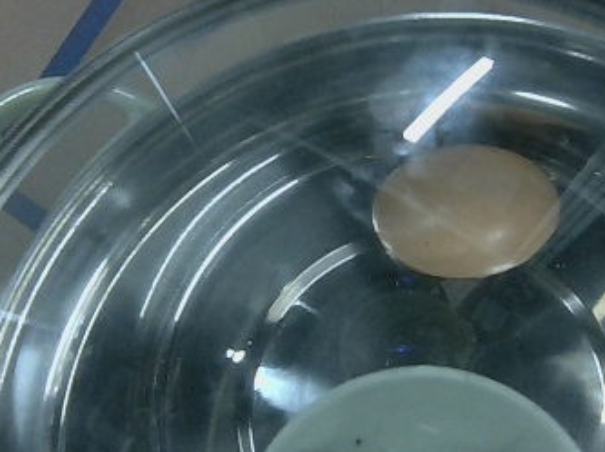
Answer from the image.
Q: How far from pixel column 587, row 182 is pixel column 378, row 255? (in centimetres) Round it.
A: About 7 cm.
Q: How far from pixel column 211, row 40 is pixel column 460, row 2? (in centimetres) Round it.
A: About 6 cm.
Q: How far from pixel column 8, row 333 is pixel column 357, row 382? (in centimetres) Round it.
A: About 10 cm.
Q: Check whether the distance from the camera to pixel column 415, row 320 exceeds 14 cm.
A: yes
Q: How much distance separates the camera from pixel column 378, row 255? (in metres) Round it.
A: Its depth is about 0.28 m.
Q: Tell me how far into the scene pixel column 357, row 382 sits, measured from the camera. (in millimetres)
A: Depth: 162 mm.
